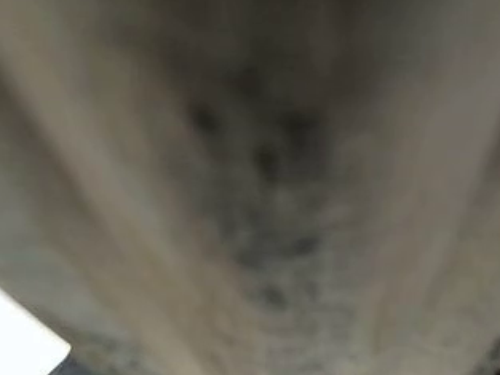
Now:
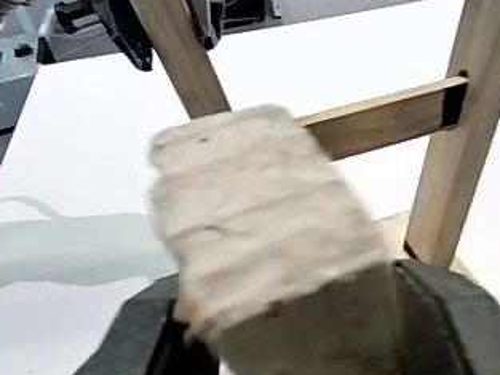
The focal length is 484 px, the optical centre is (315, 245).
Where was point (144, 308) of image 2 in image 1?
on the gripper
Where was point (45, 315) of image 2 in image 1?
out of view
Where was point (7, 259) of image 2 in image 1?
out of view
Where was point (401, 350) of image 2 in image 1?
on the gripper
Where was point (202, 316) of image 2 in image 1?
moved
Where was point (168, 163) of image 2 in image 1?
moved
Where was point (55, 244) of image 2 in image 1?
out of view
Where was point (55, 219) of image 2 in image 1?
out of view
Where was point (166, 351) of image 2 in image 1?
on the gripper
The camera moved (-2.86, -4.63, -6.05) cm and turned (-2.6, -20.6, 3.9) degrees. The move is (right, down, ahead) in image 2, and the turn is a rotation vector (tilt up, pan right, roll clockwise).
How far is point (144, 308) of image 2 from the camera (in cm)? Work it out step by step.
Match in image 1: it moves with the camera, so can't triangulate
Depth ≈ 7.4 cm
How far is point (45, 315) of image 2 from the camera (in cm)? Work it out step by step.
Match in image 1: out of view, so can't triangulate
Depth ≈ 36.8 cm
